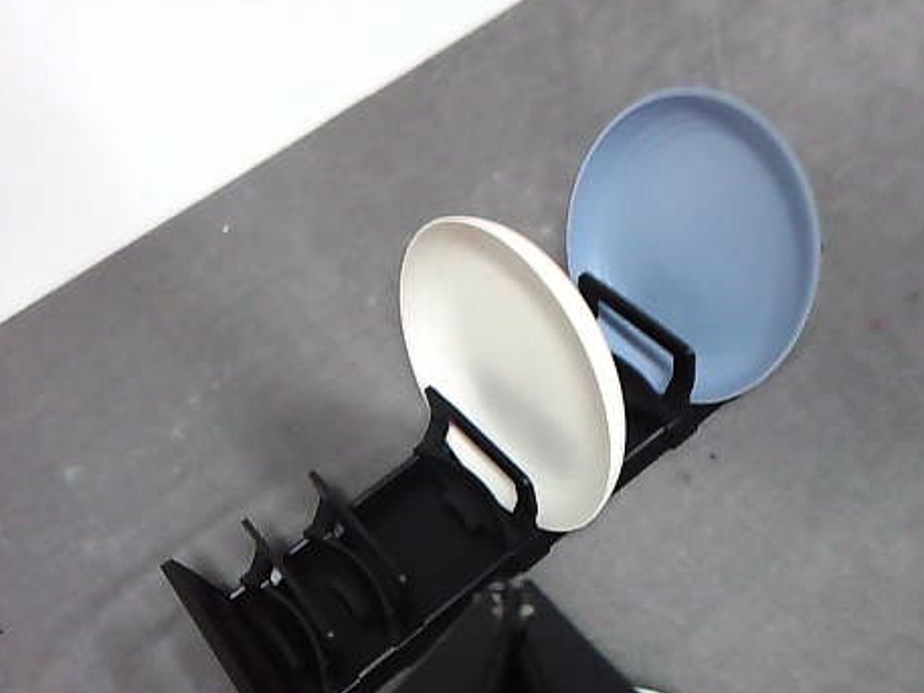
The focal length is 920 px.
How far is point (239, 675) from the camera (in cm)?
49.5
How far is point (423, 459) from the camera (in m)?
0.624
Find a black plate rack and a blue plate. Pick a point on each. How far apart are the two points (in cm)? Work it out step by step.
Black plate rack: pixel (328, 613), depth ≈ 57.6 cm
Blue plate: pixel (692, 209), depth ≈ 60.0 cm
Offset across the image ≈ 34.9 cm
Depth offset = 60.0 - 57.6 = 2.4 cm
Straight-line distance = sqrt(offset across the image^2 + depth offset^2) = sqrt(34.9^2 + 2.4^2) = 35.0 cm
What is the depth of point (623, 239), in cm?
63.2
